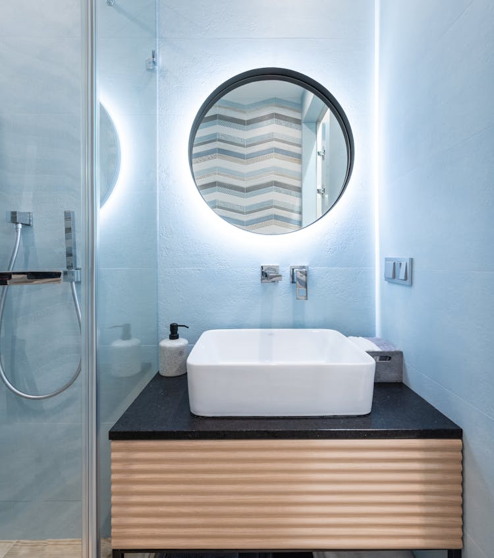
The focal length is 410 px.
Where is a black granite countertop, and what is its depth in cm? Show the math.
Location: (180, 421)
Edge pixels: (119, 419), (459, 429)
Span in the image = sqrt((459 - 119)**2 + (429 - 419)**2) = 340 px
True span ~ 80.7 cm
Depth = focal length * true span / span in the image = 410 * 80.7 / 340 = 97.3 cm
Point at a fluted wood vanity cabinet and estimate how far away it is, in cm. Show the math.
Location: (284, 487)
Edge pixels: (112, 481), (460, 489)
Span in the image = sqrt((460 - 112)**2 + (489 - 481)**2) = 348 px
True span ~ 79.7 cm
Depth = focal length * true span / span in the image = 410 * 79.7 / 348 = 93.9 cm
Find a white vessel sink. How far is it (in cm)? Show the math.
Location: (279, 374)
Edge pixels: (187, 371), (373, 375)
Span in the image = sqrt((373 - 187)**2 + (375 - 371)**2) = 186 px
True span ~ 44.3 cm
Depth = focal length * true span / span in the image = 410 * 44.3 / 186 = 97.7 cm
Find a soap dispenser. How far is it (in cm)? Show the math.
Location: (173, 353)
Edge pixels: (171, 375), (176, 323)
Span in the image = sqrt((176 - 171)**2 + (375 - 323)**2) = 52 px
True span ~ 16.5 cm
Depth = focal length * true span / span in the image = 410 * 16.5 / 52 = 130.1 cm
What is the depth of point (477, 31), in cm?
87.9
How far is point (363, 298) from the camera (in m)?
1.41
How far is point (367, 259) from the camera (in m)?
1.41
